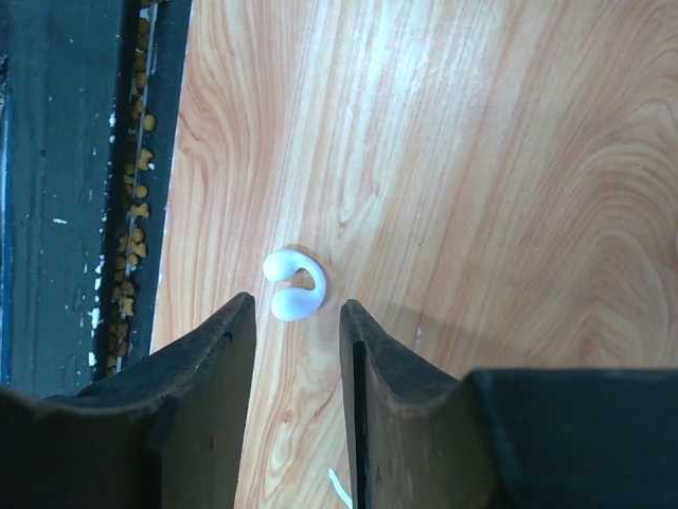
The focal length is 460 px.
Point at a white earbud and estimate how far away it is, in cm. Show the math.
Pixel: (295, 301)
Endpoints: (289, 250), (303, 317)
Apparent size = sqrt((303 - 289)^2 + (317 - 250)^2) = 68 px
True size: about 2.8 cm
Distance from the camera = focal length * true size / apparent size = 460 * 2.8 / 68 = 18.9 cm
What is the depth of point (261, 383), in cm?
19.8
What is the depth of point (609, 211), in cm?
14.1
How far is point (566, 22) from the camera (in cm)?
13.7
